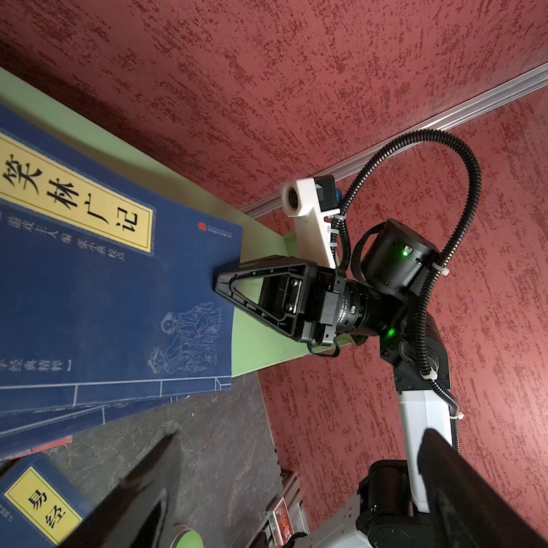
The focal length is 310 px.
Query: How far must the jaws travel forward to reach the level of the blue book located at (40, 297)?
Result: Roughly 6.1 centimeters
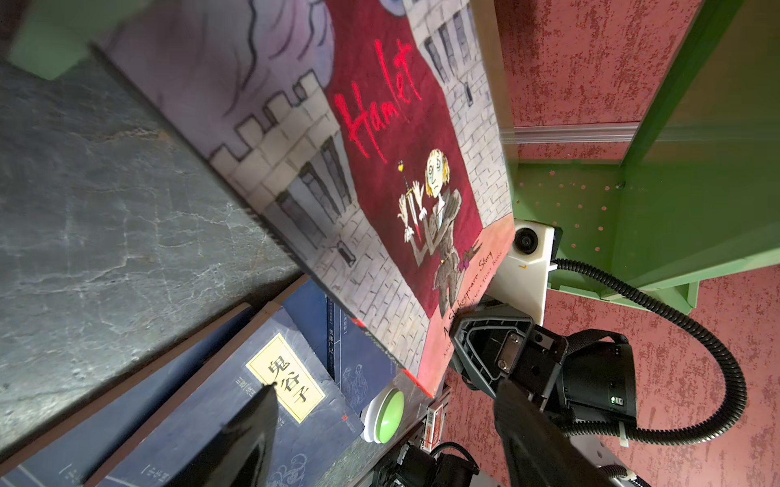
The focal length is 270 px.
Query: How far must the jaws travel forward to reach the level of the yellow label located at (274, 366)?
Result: Roughly 9.0 centimeters
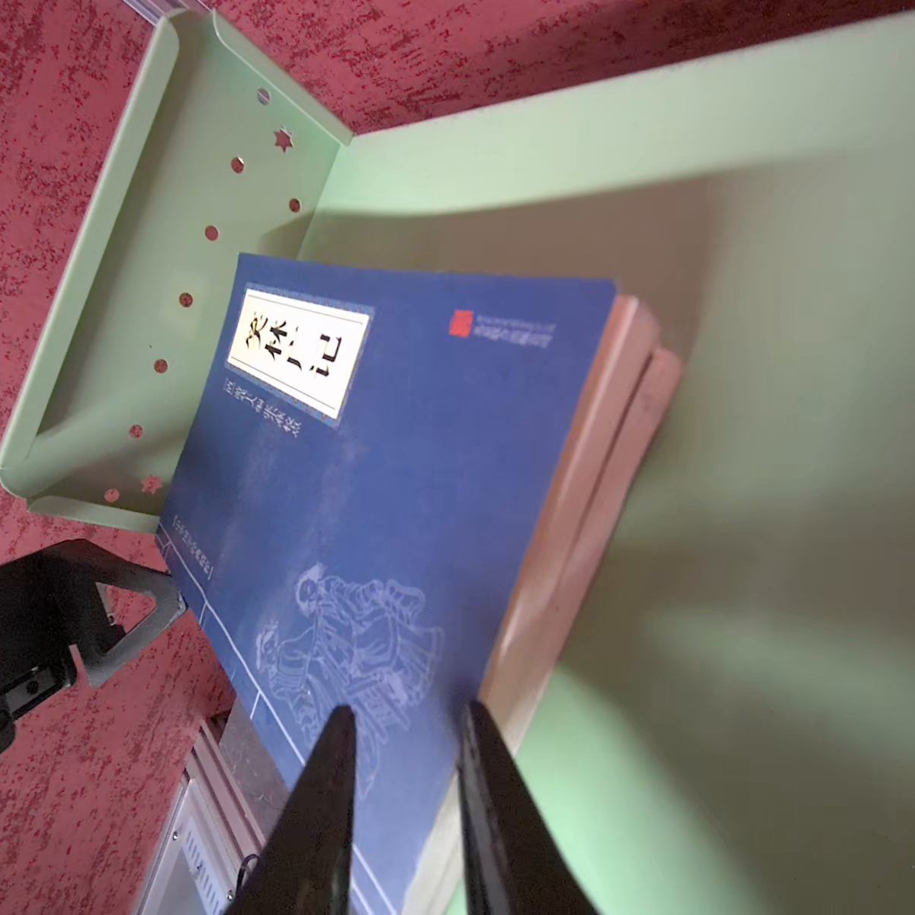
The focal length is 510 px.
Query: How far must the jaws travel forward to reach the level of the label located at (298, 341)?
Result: Roughly 11.1 centimeters
